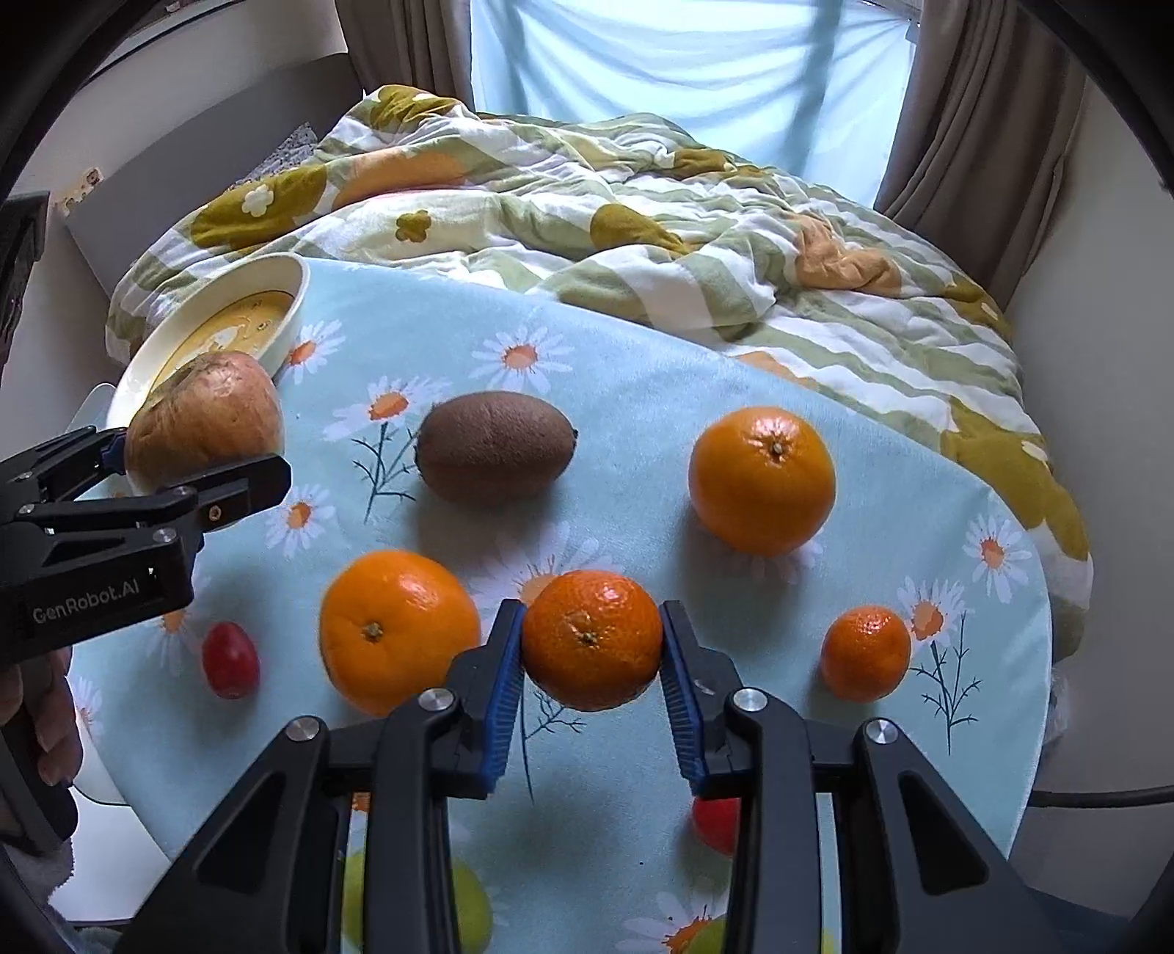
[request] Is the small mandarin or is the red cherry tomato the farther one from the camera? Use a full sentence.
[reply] Measured from the camera, the farther of the small mandarin and the red cherry tomato is the red cherry tomato.
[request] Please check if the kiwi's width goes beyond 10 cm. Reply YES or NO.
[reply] NO
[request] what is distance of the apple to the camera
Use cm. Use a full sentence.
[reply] The camera sees the apple at a depth of 10.4 cm.
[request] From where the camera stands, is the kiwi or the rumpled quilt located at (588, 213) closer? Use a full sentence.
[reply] Between the kiwi and the rumpled quilt, the one that comes first in depth is the kiwi.
